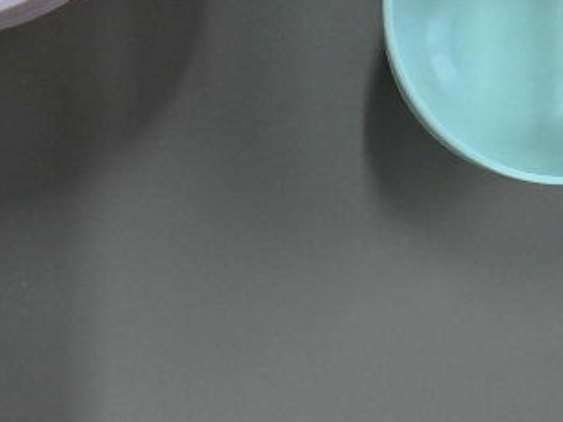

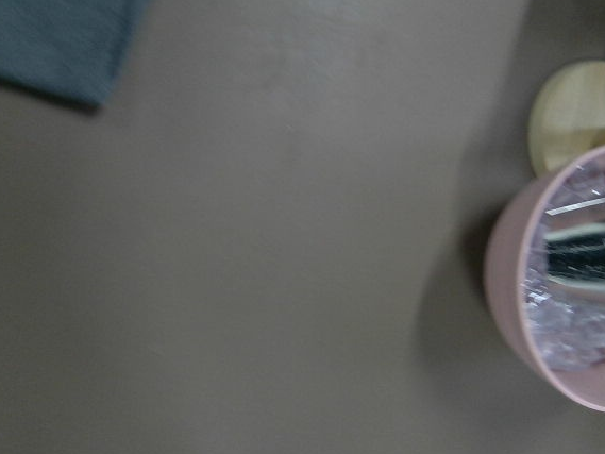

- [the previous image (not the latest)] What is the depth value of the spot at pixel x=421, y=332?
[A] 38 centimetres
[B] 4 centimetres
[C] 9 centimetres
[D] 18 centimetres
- A
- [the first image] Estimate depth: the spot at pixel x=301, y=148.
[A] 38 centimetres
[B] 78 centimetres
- A
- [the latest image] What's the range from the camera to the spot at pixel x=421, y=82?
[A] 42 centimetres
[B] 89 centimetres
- A
